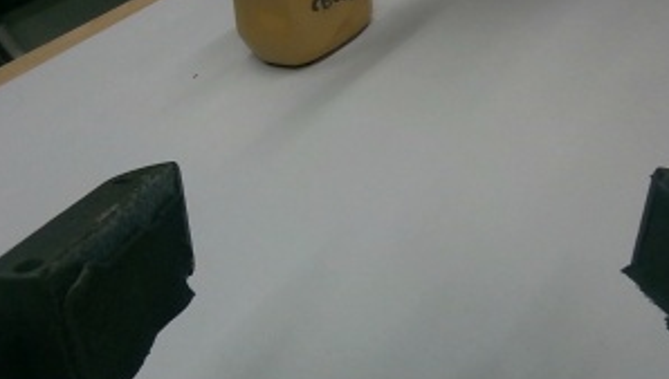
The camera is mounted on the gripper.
Compared to point [400, 359], how much farther from the lens is point [634, 37]? A rough figure will do.
Roughly 9 centimeters.

Between point [147, 263] and point [248, 209], how much farther out is the latter? A rough figure will do.
Point [248, 209] is farther by 13 centimeters.

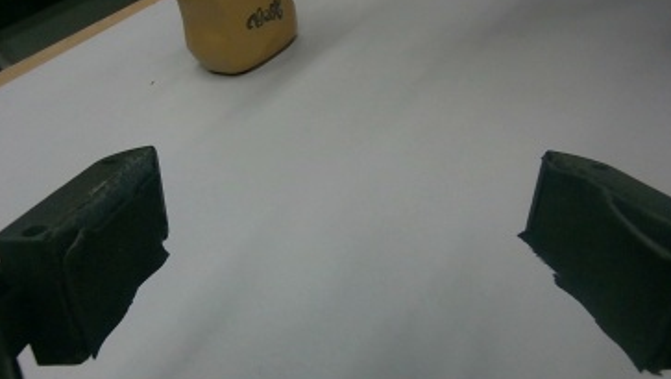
Compared to point [614, 270], how much farther from the lens is point [4, 207]? A rough figure will do.
Roughly 14 centimeters.

